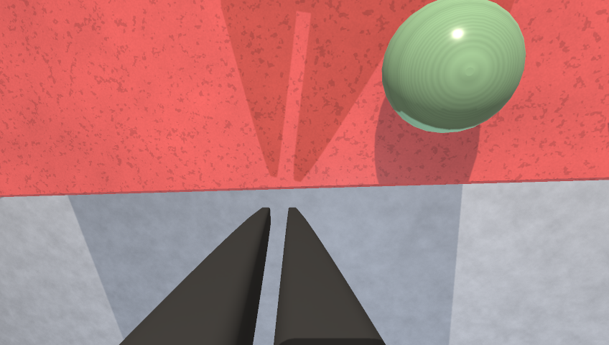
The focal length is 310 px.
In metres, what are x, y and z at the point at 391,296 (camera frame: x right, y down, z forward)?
(0.281, 0.399, 0.988)

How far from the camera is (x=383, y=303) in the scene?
39.50 inches

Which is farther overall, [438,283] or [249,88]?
[438,283]

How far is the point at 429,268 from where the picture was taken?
0.932 meters

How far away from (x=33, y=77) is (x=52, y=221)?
4.094ft

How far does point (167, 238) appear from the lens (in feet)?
3.422

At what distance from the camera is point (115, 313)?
1.212 m

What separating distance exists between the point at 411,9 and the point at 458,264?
3.164 ft

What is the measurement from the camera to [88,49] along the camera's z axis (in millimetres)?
132

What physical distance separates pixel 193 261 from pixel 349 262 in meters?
0.533

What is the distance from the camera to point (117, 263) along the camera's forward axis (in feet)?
3.665

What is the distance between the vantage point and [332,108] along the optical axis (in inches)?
4.94

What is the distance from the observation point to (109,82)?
13.6 cm

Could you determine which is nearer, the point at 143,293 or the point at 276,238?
the point at 276,238

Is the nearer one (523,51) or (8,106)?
(523,51)

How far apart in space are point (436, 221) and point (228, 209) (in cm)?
62.4

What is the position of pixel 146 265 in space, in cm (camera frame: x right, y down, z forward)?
(-56.7, 33.3, 110.0)
